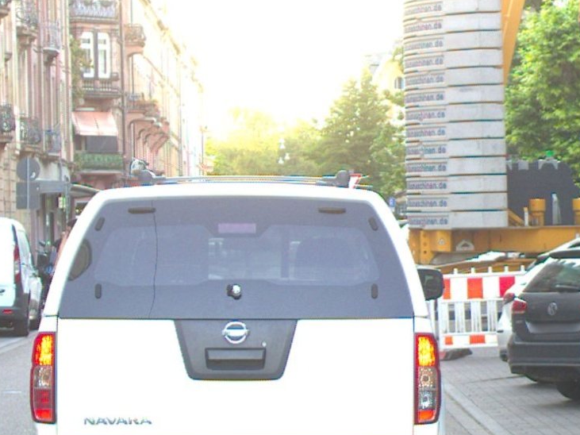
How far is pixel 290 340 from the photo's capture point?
11114 mm

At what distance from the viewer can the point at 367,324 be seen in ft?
36.4

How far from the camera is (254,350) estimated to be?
11.1 m

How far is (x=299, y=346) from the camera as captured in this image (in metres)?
11.1

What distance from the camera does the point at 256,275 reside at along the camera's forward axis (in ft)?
41.4

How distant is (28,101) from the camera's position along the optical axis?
7679 cm

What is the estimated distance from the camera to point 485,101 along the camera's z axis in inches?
1634

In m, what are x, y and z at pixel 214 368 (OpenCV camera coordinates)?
(-0.31, 0.61, 11.08)

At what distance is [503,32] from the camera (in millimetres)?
41267

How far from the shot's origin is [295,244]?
11.4 meters
